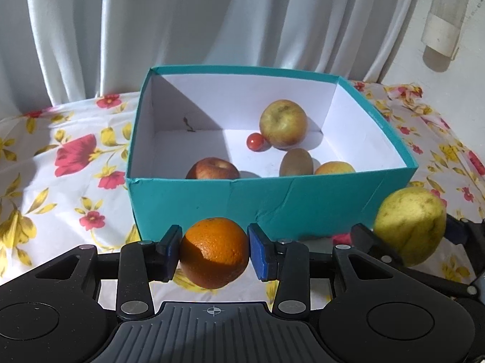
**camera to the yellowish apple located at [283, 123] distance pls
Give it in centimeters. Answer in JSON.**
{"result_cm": 35}

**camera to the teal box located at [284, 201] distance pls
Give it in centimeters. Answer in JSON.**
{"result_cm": 22}

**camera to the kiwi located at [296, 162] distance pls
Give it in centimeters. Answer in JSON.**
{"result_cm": 32}

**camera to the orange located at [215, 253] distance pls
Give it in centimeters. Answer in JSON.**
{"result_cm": 12}

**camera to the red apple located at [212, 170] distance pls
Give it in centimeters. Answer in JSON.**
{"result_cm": 27}

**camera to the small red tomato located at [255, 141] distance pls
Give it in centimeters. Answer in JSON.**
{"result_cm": 37}

